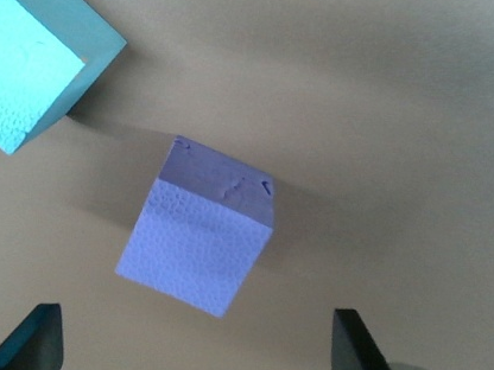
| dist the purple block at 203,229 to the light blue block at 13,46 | 4.5 in |
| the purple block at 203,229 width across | 2.3 in |
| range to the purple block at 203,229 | 8.4 in |
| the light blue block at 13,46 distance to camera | 7.4 in |
